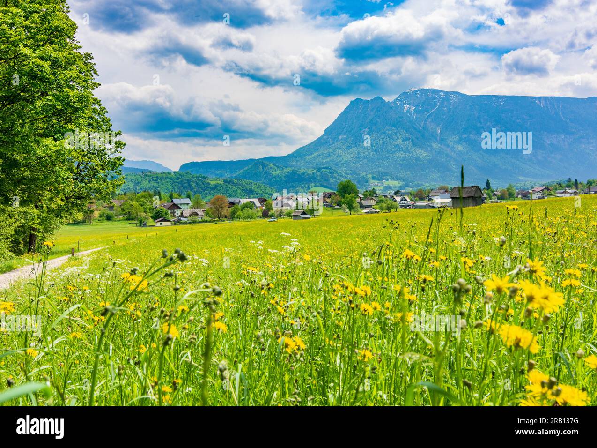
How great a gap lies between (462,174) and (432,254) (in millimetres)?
2991

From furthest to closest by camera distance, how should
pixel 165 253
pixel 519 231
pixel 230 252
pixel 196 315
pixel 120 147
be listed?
pixel 120 147 > pixel 230 252 > pixel 519 231 > pixel 196 315 > pixel 165 253

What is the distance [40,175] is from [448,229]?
20.9 meters

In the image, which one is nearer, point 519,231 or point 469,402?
point 469,402

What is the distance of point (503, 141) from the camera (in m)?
16.0

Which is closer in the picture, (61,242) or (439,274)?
(439,274)

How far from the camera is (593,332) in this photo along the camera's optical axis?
2.80 metres

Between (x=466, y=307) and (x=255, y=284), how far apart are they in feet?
8.19

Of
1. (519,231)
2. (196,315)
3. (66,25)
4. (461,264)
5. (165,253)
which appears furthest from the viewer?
(66,25)

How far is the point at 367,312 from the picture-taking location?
7.97 feet

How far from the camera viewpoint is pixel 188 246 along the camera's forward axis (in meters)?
20.0

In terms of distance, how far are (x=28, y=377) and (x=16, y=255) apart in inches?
1094

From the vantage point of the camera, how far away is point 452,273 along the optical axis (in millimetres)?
4478

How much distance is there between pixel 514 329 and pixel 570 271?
1.69 m

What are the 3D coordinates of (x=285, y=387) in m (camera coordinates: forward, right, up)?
(2.08, -0.08, -1.08)

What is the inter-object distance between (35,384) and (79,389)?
6.64 feet

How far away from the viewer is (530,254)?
96.9 inches

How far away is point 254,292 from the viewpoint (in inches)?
142

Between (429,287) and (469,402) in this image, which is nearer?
(469,402)

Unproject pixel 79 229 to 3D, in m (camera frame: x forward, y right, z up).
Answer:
(67.50, -47.11, -1.16)

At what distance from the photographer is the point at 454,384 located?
2.22 metres

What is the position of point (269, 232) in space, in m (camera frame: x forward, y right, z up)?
(28.40, -2.59, -0.74)

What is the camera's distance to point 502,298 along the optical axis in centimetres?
154
